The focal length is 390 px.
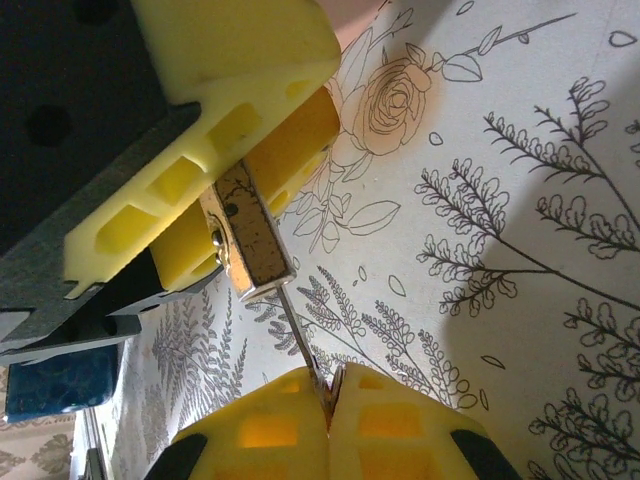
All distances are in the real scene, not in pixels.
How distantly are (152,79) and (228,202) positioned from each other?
0.03 metres

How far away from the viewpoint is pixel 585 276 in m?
0.07

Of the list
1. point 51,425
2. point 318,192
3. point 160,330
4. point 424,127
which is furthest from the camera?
point 51,425

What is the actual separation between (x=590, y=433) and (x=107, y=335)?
0.347 feet

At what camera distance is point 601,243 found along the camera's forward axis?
0.06 metres

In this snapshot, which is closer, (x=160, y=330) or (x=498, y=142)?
(x=498, y=142)

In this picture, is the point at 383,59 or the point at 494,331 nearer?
the point at 494,331

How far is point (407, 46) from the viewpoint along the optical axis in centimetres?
10.2

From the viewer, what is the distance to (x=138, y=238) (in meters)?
0.07

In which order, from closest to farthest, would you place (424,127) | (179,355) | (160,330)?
(424,127) < (179,355) < (160,330)

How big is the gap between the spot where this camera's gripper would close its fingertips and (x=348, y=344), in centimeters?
2.0

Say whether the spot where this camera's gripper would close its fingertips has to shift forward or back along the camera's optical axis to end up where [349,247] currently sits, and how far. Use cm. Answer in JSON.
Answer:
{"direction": "forward", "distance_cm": 2.2}

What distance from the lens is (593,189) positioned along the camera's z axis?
0.07 m

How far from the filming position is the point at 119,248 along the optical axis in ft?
0.21

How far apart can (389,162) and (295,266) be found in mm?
53

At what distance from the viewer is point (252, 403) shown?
7.3 centimetres

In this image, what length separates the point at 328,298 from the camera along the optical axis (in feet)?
0.40

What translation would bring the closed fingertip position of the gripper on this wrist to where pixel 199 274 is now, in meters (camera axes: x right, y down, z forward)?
(-0.034, -0.026, 0.009)

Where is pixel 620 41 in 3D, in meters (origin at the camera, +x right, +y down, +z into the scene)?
(0.049, -0.033, 0.064)

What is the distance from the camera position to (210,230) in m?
0.08

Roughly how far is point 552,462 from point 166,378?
240mm

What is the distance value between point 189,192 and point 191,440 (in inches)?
1.60

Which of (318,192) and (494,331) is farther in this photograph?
(318,192)

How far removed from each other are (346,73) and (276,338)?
0.10m

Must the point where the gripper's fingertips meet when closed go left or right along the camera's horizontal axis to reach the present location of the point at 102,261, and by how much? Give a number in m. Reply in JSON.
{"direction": "left", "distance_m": 0.037}

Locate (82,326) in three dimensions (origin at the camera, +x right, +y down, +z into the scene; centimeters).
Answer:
(-5.7, 2.0, 9.1)

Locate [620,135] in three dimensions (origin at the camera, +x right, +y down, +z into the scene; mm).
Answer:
(48, -17, 62)
